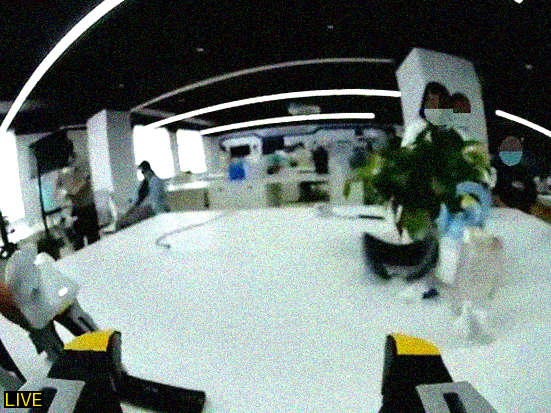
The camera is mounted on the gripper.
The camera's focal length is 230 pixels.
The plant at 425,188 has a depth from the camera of 405 millimetres.
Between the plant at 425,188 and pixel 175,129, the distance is 5708 millimetres.
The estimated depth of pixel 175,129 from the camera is 5082 millimetres.
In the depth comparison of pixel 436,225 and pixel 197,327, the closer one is pixel 197,327.
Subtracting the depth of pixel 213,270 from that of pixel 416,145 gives -91 millimetres.
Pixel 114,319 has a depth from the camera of 329 millimetres.
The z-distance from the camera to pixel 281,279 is 481 millimetres.
